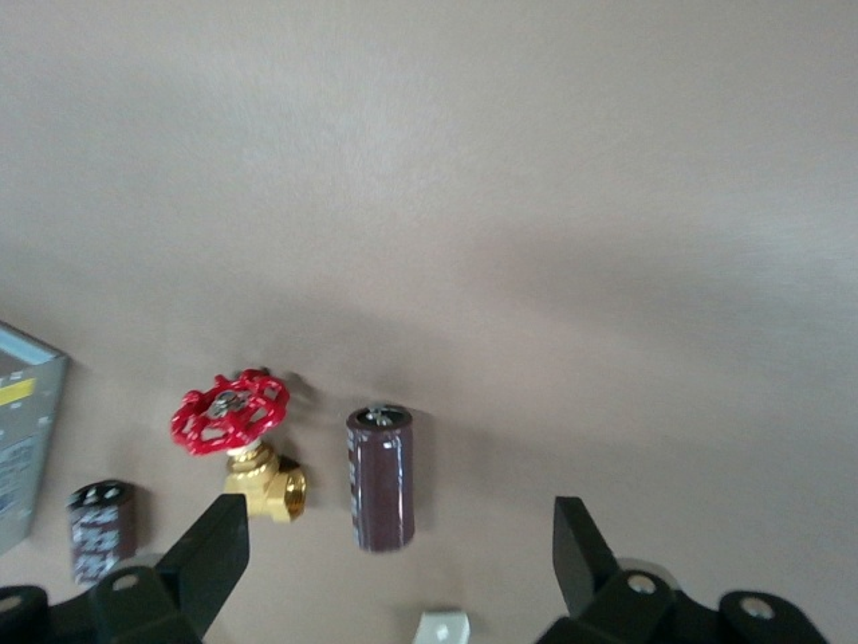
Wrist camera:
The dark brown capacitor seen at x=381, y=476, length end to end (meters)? 0.067 m
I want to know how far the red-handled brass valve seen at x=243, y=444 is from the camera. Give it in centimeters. 21.7 cm
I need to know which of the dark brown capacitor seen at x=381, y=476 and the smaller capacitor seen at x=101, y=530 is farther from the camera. The smaller capacitor
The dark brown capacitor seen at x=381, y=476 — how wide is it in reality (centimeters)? 2.8 cm
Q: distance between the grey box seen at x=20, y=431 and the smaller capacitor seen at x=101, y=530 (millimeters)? 66 mm
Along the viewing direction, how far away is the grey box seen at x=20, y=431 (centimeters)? 26.6 cm
